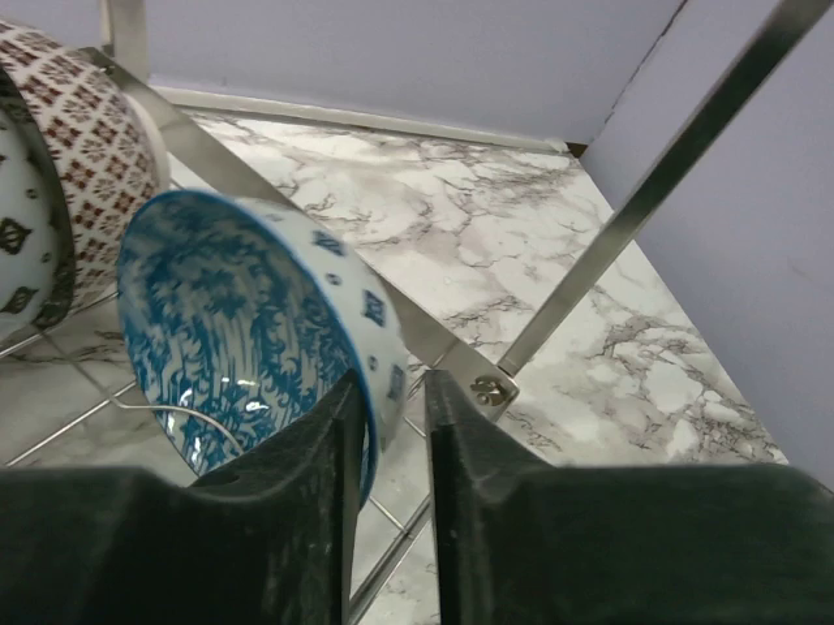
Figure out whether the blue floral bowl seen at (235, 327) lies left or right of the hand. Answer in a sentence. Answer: The blue floral bowl seen at (235, 327) lies to the gripper's left.
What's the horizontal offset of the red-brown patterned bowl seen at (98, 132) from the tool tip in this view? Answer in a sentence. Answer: Measured left/right from the fingertips, the red-brown patterned bowl seen at (98, 132) sits 9.8 centimeters to the left.
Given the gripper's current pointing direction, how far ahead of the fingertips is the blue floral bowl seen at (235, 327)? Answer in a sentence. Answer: To be level with the blue floral bowl seen at (235, 327), the gripper must still advance 3.8 centimeters.
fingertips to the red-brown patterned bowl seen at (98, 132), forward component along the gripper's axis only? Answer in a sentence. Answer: In the gripper's forward direction, the gap from the tips to the red-brown patterned bowl seen at (98, 132) measures 7.4 centimeters.
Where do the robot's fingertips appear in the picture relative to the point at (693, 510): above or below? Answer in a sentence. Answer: In the picture, the robot's fingertips are above the point at (693, 510).
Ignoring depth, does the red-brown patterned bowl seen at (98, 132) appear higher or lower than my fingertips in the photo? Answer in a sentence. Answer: The red-brown patterned bowl seen at (98, 132) is higher in the photo.
